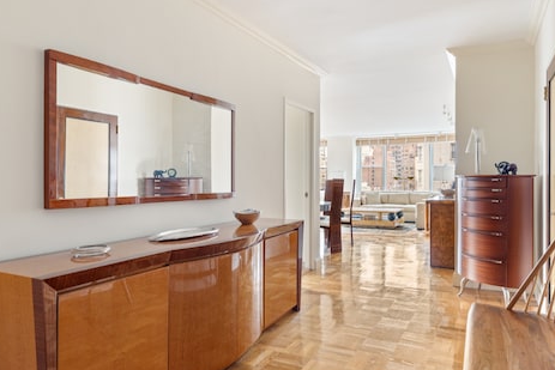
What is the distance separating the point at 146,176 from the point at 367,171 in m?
9.29

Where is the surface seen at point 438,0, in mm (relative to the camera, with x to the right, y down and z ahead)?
(1146, -1323, 3062)

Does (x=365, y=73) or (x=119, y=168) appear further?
(x=365, y=73)

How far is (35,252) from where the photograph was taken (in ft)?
6.01

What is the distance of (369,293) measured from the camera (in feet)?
12.7

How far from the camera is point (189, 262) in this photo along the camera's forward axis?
2.05 meters

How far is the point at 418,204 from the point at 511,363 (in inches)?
300

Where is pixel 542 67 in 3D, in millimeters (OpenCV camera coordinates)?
(2097, -934, 3440)

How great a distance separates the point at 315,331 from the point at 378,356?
518mm

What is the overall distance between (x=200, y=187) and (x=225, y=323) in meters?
1.01

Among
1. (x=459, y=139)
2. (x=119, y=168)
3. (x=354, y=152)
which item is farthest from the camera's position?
(x=354, y=152)

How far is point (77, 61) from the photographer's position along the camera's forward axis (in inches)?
77.8

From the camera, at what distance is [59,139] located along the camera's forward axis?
6.21 ft

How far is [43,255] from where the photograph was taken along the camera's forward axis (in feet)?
5.97

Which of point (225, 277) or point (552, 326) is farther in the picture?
point (225, 277)

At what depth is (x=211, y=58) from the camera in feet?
10.1

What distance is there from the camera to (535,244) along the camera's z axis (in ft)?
12.4

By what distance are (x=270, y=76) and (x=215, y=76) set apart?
94 cm

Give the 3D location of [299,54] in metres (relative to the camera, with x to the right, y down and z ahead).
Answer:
(0.22, -1.33, 4.31)

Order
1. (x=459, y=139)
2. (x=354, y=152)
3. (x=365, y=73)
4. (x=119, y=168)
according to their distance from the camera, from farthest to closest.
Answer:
(x=354, y=152)
(x=365, y=73)
(x=459, y=139)
(x=119, y=168)

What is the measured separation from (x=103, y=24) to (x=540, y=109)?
3454mm

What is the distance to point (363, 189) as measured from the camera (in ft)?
36.7

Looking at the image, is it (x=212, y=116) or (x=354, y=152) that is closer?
(x=212, y=116)
